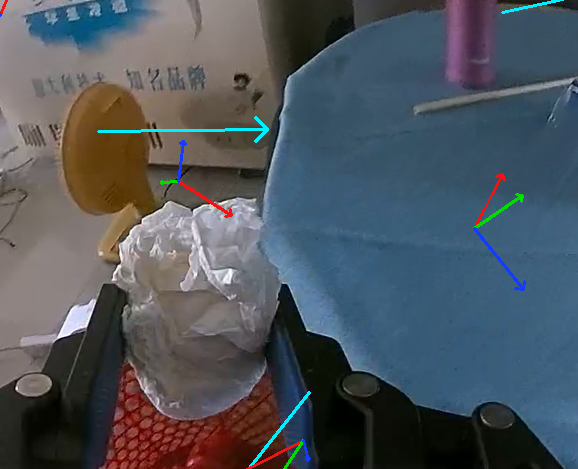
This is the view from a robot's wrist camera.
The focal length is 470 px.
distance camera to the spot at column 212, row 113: 50 inches
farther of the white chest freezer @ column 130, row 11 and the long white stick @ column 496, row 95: The white chest freezer
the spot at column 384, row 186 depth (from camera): 16 inches
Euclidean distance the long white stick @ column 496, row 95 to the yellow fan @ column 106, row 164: 35 inches
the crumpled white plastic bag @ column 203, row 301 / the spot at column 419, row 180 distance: 13 inches
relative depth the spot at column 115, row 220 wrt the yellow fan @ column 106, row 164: 8 inches
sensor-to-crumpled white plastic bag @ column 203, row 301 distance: 4 inches
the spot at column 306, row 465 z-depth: 3 inches
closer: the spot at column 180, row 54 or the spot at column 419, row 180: The spot at column 419, row 180
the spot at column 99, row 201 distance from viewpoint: 42 inches
